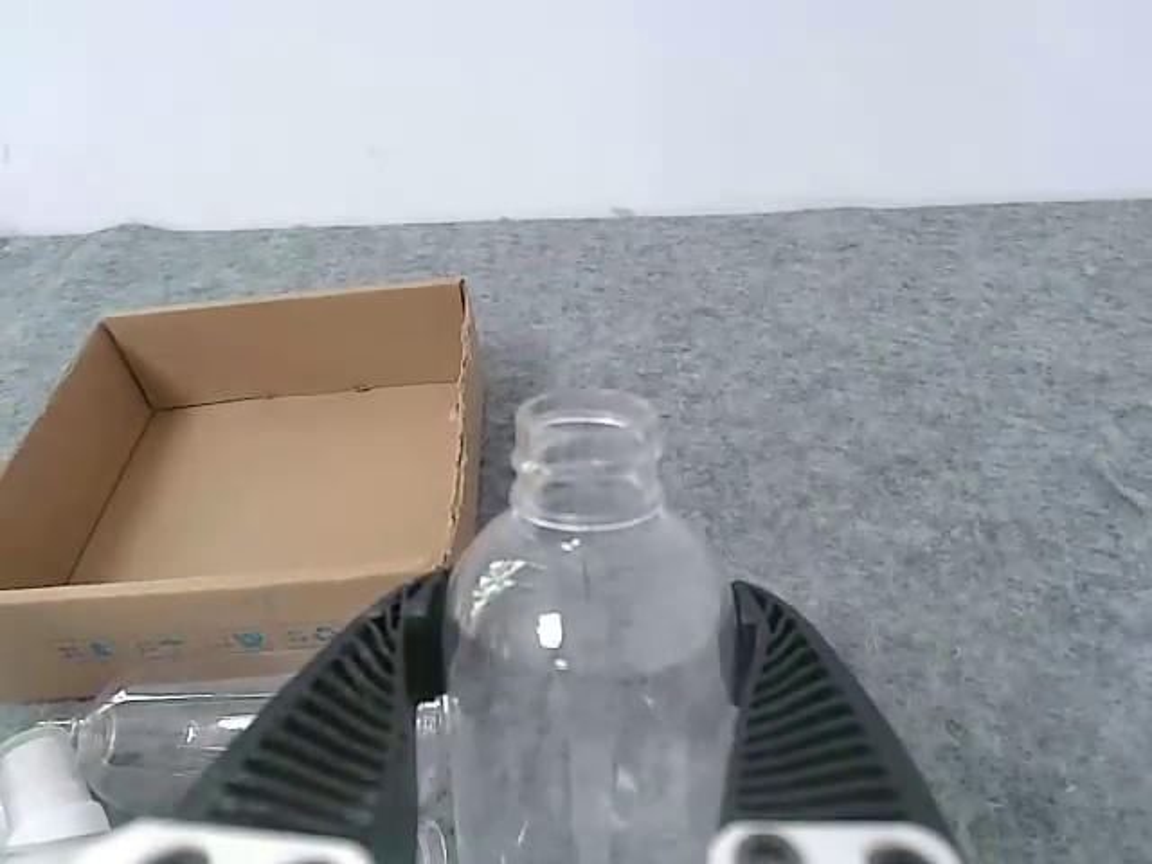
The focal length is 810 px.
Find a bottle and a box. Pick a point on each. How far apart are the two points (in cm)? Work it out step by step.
Bottle: at (589, 629), depth ≈ 11.4 cm
Box: at (238, 468), depth ≈ 34.3 cm
Offset across the image ≈ 14.9 cm
Depth offset = 34.3 - 11.4 = 22.9 cm
Straight-line distance = √(offset across the image² + depth offset²) = √(14.9² + 22.9²) = 27.3 cm
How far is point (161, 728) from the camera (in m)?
0.242
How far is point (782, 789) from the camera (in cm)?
8.7
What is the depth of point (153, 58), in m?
0.442
